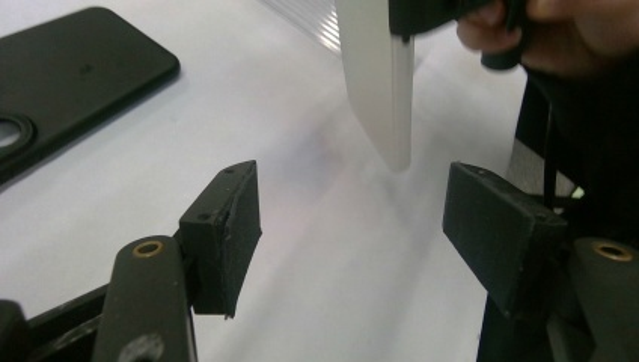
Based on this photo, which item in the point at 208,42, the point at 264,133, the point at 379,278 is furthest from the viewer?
the point at 208,42

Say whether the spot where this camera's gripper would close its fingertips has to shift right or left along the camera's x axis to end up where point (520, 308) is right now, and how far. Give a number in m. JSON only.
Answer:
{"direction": "right", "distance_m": 0.036}

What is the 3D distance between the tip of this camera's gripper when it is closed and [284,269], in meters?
0.100

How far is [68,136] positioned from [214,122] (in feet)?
0.273

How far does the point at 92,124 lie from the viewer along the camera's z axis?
191 millimetres

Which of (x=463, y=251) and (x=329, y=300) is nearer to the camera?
(x=463, y=251)

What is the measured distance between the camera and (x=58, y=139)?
0.176 m

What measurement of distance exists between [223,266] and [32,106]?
183mm

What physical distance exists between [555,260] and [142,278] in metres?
0.084

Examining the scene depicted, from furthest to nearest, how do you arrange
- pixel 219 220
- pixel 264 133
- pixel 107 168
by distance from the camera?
pixel 264 133, pixel 107 168, pixel 219 220

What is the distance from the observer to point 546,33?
0.195 meters

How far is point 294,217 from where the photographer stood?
0.697 ft

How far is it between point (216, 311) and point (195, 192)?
0.441 feet

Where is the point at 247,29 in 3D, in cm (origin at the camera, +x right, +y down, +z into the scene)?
(-6.4, -13.6, 29.2)

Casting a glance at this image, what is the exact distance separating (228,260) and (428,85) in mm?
330

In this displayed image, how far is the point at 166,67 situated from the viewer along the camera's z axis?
226 millimetres

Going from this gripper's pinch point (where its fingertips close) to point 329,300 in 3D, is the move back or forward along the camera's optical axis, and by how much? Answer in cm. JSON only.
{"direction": "forward", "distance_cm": 8.1}

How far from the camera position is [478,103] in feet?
1.208

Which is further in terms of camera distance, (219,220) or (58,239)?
(58,239)

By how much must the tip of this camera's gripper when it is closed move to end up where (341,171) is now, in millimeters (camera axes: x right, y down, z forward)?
(6, -10, 135)

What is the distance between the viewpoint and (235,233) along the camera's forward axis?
0.080m

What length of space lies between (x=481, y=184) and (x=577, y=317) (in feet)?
0.118

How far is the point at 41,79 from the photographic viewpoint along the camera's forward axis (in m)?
0.189

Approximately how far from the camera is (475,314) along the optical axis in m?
0.224

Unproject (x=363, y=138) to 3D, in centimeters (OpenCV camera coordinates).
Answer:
(3.7, -3.6, 27.3)

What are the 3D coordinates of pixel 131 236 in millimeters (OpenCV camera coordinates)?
(-99, 29, 172)
